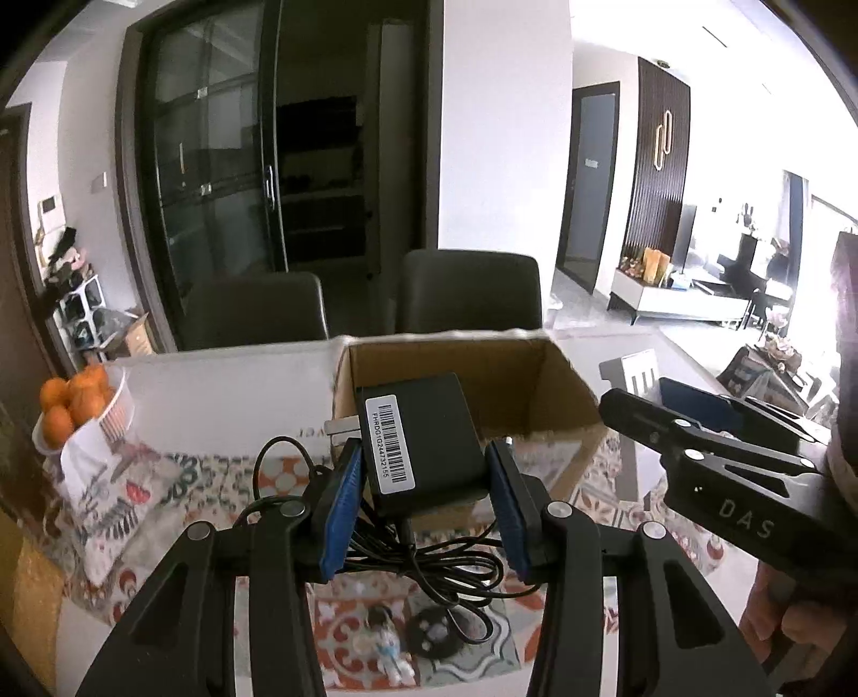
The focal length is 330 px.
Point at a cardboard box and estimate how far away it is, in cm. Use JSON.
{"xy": [523, 390], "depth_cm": 40.4}
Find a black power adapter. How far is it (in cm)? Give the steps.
Position in the image: (421, 446)
Opposite edges: (364, 456), (475, 434)
Size in pixels = √((475 − 364)² + (456 − 434)²) = 113 px
Real size ≈ 4.0 cm
Distance = focal length × real size / size in pixels = 330 × 4.0 / 113 = 11.7 cm
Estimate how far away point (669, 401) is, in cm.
15.2
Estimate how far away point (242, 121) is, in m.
0.994
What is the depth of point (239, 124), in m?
0.998
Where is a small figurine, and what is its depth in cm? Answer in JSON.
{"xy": [389, 644], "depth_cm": 20.3}
